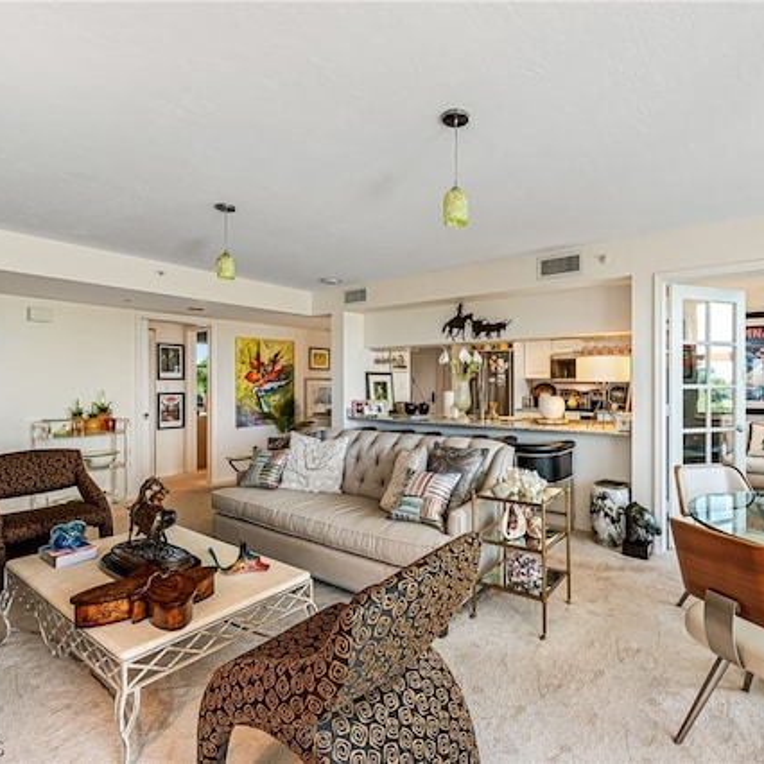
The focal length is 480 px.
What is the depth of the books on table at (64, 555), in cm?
254.7
